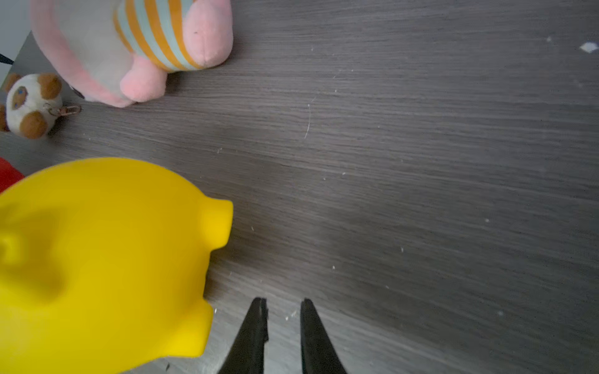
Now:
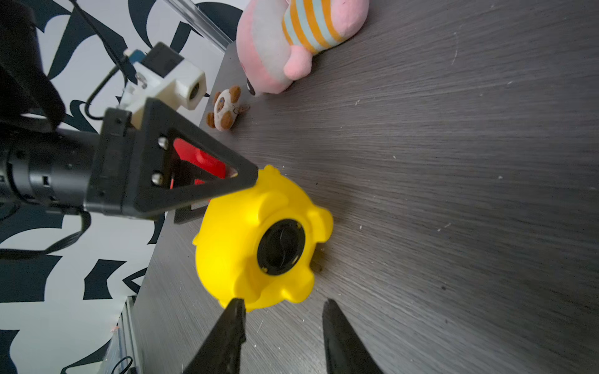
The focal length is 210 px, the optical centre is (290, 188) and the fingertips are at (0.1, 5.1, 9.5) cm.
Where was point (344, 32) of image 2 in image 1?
[202, 63]
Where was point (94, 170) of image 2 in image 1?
out of view
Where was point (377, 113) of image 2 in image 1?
[237, 170]
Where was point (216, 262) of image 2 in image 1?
out of view
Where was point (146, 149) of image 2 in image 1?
out of view
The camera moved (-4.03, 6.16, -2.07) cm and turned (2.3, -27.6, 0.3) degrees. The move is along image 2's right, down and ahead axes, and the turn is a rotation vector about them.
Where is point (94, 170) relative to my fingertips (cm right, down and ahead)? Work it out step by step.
Same point in image 1: out of view, so can't triangulate
Depth ≈ 11.6 cm
Right of the camera = (x − centre x) × depth / focal length = (94 − 290) × 11.6 / 210 = -10.8 cm
Down from the camera = (y − centre y) × depth / focal length = (170 − 188) × 11.6 / 210 = -1.0 cm
Offset = (right, down, depth) − fingertips = (-10.8, -1.0, 11.6) − (0.1, 5.1, 9.5) = (-10.9, -6.1, 2.1) cm
Between the fingers? no
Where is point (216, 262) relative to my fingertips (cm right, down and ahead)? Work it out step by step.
Same point in image 1: out of view, so can't triangulate
Depth ≈ 13.1 cm
Right of the camera ≈ -4.6 cm
Down from the camera ≈ 4.3 cm
Offset = (right, down, depth) − fingertips = (-4.6, 4.3, 13.1) − (0.1, 5.1, 9.5) = (-4.7, -0.8, 3.6) cm
Between the fingers? no
